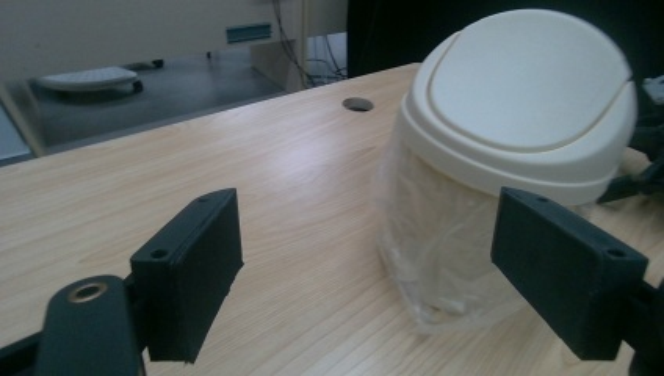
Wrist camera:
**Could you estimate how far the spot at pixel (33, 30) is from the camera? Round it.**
around 106 centimetres

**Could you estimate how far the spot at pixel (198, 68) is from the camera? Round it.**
around 208 centimetres

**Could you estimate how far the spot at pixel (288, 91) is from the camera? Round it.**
around 187 centimetres

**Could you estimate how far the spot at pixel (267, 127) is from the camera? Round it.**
around 45 centimetres

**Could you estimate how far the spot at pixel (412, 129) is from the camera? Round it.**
around 20 centimetres

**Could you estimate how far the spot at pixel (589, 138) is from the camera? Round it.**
around 17 centimetres

